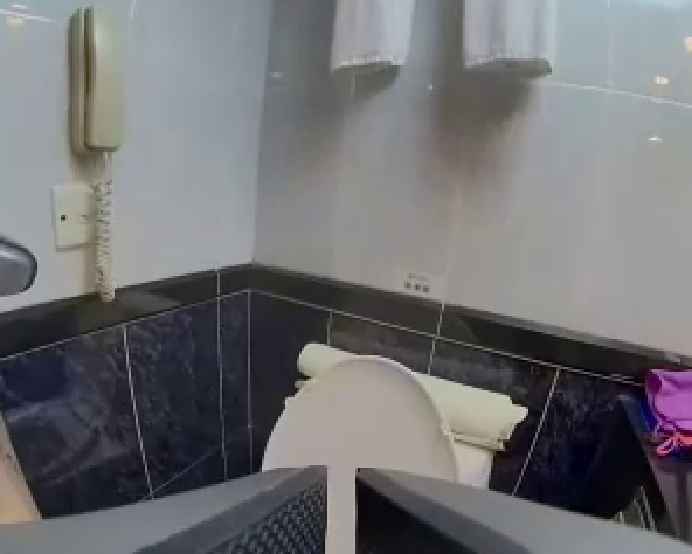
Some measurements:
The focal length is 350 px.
The distance from the camera to the spot at pixel (459, 157) is 58.8 cm.
From the viewpoint of this photo, the spot at pixel (606, 456) is 50.2 cm away.
In this image, the depth of the spot at pixel (550, 377) is roughly 56.8 cm.
Looking through the camera, the spot at pixel (552, 47) is about 40.6 cm away.
